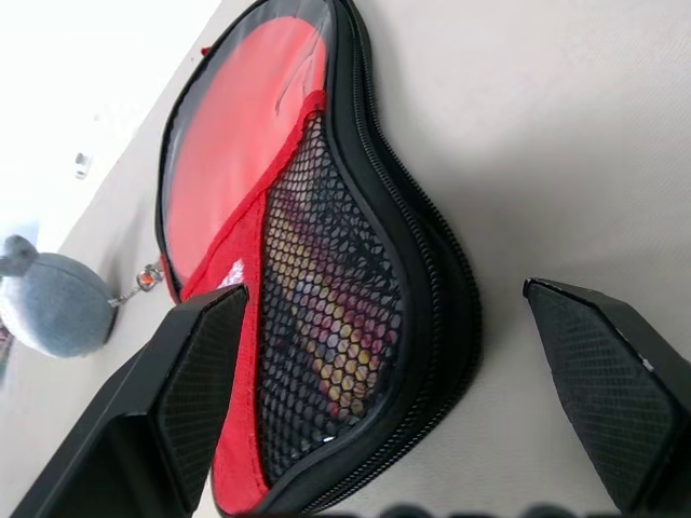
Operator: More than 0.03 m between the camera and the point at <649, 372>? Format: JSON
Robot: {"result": true}
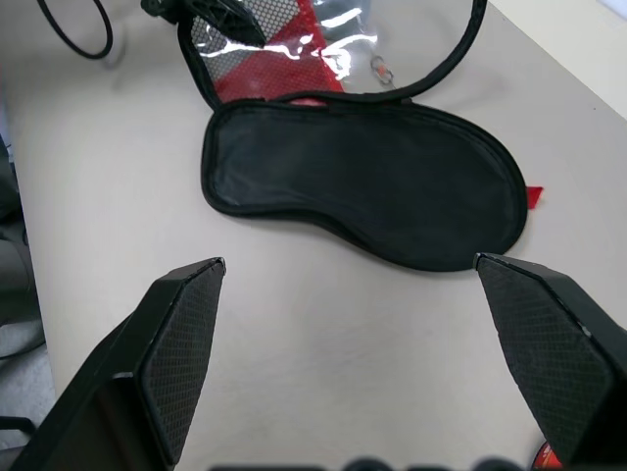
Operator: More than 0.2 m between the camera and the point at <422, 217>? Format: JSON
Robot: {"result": true}
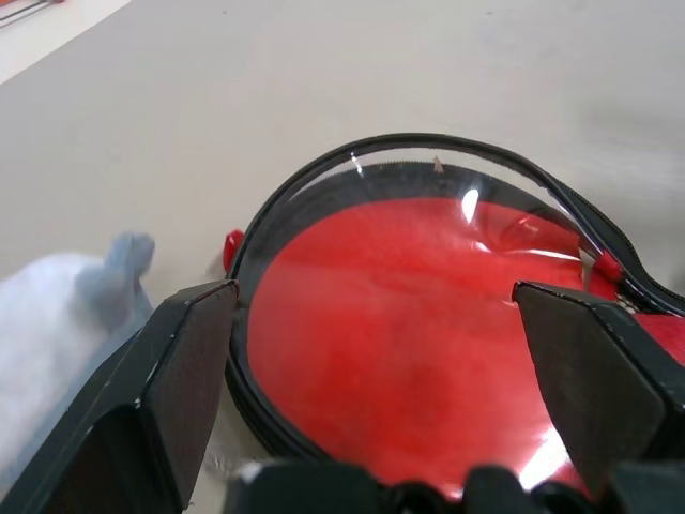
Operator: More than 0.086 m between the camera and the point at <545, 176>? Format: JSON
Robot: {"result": true}
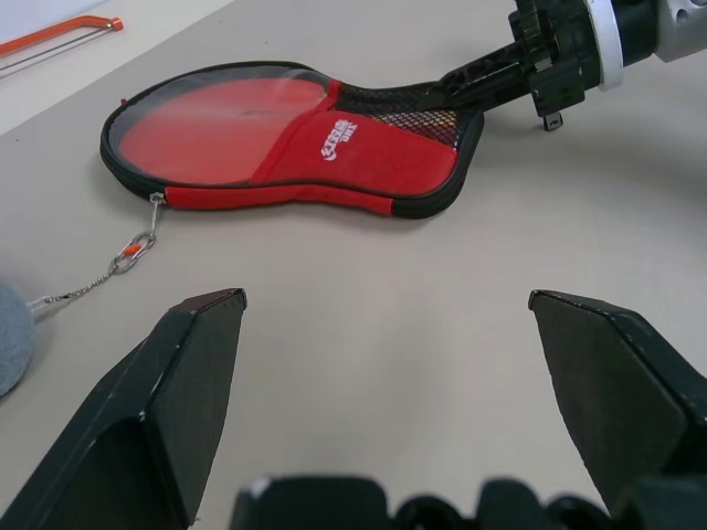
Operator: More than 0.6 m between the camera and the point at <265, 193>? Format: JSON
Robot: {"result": false}
